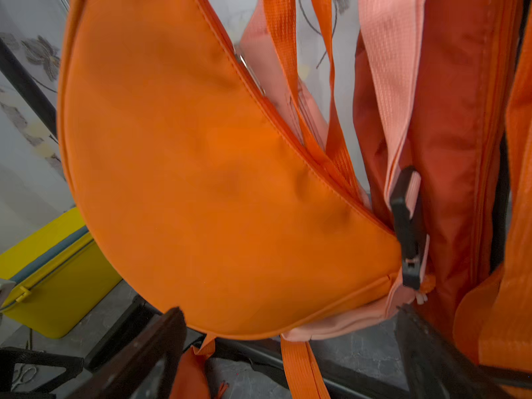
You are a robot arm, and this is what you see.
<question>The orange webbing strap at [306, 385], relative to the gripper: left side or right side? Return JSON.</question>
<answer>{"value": "right"}</answer>
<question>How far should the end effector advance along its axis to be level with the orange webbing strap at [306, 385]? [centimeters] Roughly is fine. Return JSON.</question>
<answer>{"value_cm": 10}</answer>
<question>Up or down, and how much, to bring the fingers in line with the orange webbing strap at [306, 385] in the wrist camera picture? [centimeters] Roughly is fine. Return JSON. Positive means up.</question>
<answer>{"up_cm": -27}</answer>
